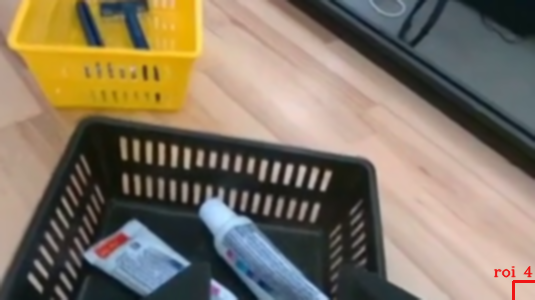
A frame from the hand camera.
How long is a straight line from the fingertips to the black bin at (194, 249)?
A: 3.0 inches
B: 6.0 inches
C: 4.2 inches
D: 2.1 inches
B
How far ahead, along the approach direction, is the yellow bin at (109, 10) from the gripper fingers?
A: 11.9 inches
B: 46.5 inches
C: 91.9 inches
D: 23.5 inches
A
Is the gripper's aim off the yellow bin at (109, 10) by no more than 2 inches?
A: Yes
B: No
B
